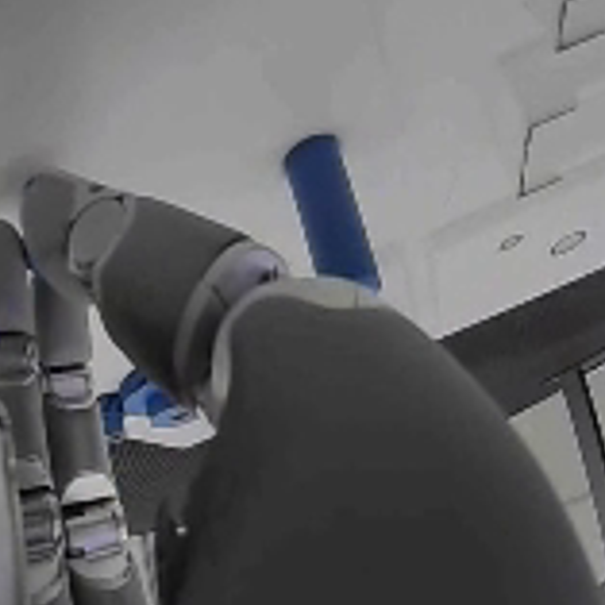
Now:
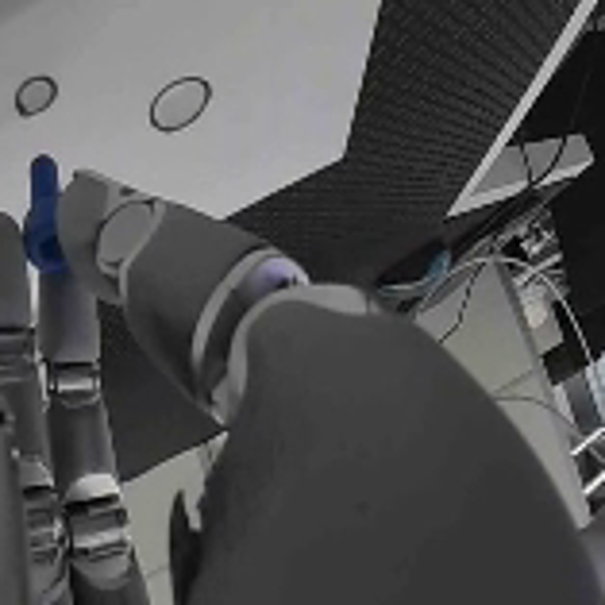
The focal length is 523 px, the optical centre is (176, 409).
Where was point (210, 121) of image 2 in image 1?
[573, 241]
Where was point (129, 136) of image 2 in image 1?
[533, 249]
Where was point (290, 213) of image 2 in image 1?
[585, 282]
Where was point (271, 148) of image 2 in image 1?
[595, 251]
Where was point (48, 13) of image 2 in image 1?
[534, 199]
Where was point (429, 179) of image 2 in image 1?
out of view
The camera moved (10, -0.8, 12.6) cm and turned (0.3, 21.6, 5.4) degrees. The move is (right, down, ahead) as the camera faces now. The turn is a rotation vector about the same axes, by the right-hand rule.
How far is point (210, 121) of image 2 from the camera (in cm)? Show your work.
Match in image 1: (573, 241)
Lens distortion: too large to triangulate
Depth by eye ≈ 17.5 cm
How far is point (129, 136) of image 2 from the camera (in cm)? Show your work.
Match in image 1: (533, 249)
Lens distortion: too large to triangulate
Depth by eye ≈ 16.6 cm
